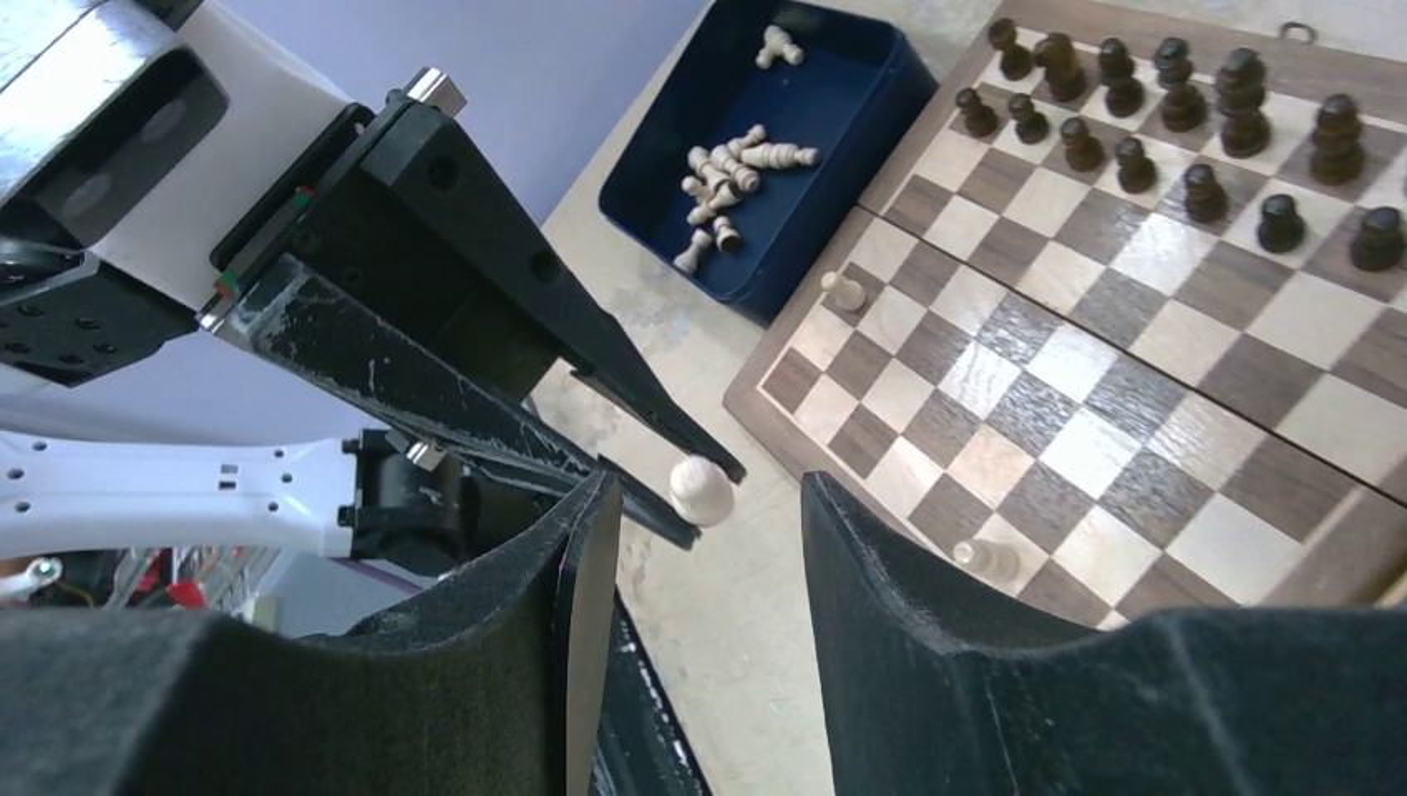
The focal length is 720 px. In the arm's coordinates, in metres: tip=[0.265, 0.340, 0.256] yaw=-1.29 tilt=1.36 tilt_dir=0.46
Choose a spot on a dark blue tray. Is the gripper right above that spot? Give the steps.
Dark blue tray: at (851, 65)
Where the gripper would land: (1038, 597)
Error right in the image ≈ -0.062 m
Error up in the image ≈ 0.355 m
Image right, in the arm's axes = (cos(yaw), sin(yaw)) = (cos(-1.29), sin(-1.29)) = (0.277, -0.961)
Image up, in the arm's axes = (-sin(yaw), cos(yaw)) = (0.961, 0.277)
Move = error right × image right + error up × image up = -0.062 × (0.277, -0.961) + 0.355 × (0.961, 0.277) = (0.324, 0.158) m
Target = tip + move = (0.265, 0.340) + (0.324, 0.158) = (0.589, 0.498) m
Distance to move = √(0.324² + 0.158²) = 0.360 m
Lined up (within 0.02 m)? 0.360 ≥ 0.02, so no
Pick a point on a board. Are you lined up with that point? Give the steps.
Board: at (1100, 393)
Where the gripper would land: (1038, 597)
Error right in the image ≈ 0.041 m
Error up in the image ≈ 0.081 m
Image right, in the arm's axes = (cos(yaw), sin(yaw)) = (cos(-1.29), sin(-1.29)) = (0.277, -0.961)
Image up, in the arm's axes = (-sin(yaw), cos(yaw)) = (0.961, 0.277)
Move = error right × image right + error up × image up = 0.041 × (0.277, -0.961) + 0.081 × (0.961, 0.277) = (0.089, -0.017) m
Target = tip + move = (0.265, 0.340) + (0.089, -0.017) = (0.354, 0.323) m
Distance to move = √(0.089² + (-0.017)²) = 0.091 m
Lined up (within 0.02 m)? 0.091 ≥ 0.02, so no
